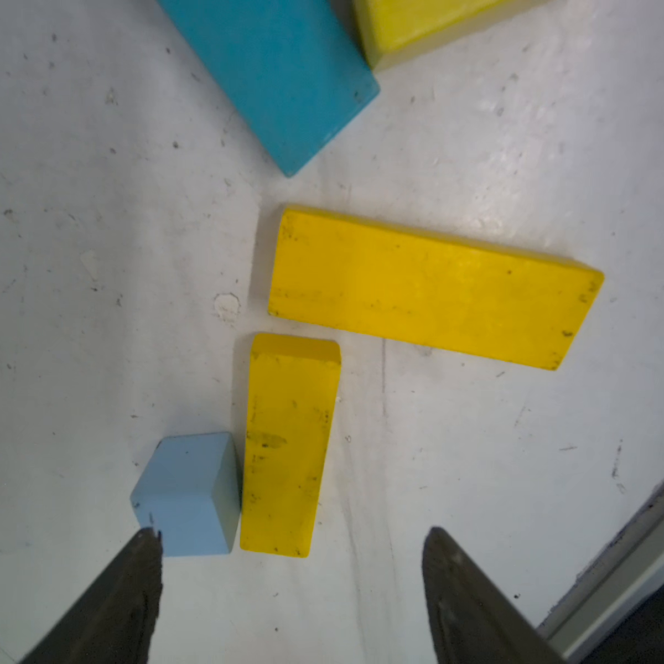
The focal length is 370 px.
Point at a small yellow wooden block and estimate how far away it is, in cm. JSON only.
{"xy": [295, 367], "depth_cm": 11.7}
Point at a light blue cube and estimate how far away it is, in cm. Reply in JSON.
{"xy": [185, 494], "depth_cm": 12.3}
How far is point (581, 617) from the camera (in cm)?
19.3
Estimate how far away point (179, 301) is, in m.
0.13
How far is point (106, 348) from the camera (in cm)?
13.5
